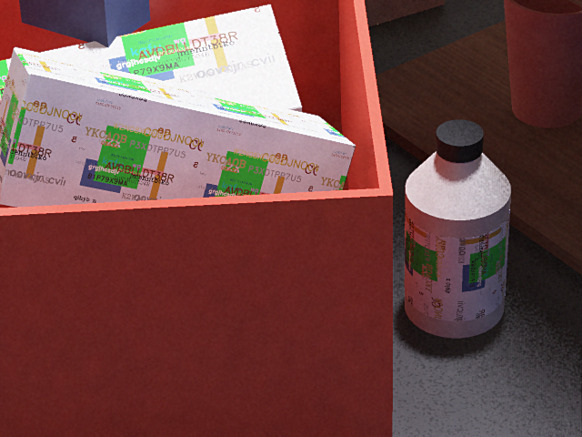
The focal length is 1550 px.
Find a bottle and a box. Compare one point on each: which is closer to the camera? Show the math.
Bottle: pixel (456, 236), depth ≈ 99.5 cm
Box: pixel (150, 139), depth ≈ 86.8 cm
Compare the depths: 86.8 < 99.5
Answer: box
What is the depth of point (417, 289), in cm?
103.9
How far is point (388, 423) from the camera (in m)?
0.910
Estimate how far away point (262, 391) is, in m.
0.891
